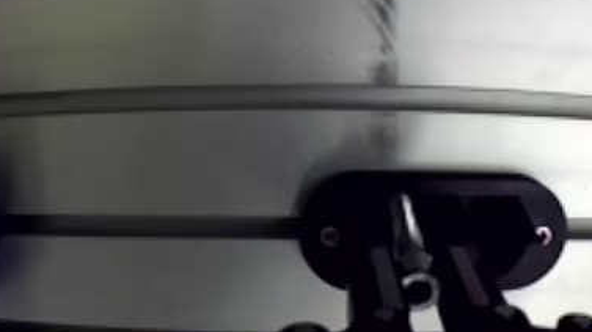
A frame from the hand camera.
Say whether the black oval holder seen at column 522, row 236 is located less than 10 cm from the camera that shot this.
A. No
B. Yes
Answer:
A
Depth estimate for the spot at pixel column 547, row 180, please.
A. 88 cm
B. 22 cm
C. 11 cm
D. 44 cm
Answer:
B
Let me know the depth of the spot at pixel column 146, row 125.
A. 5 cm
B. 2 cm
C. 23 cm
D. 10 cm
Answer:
C
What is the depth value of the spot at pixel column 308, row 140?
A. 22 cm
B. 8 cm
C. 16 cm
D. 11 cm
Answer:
A
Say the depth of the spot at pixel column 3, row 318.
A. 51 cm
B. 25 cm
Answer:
B
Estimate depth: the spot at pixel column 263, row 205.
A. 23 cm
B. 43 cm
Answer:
A
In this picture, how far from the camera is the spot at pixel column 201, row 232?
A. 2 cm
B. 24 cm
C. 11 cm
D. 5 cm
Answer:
B
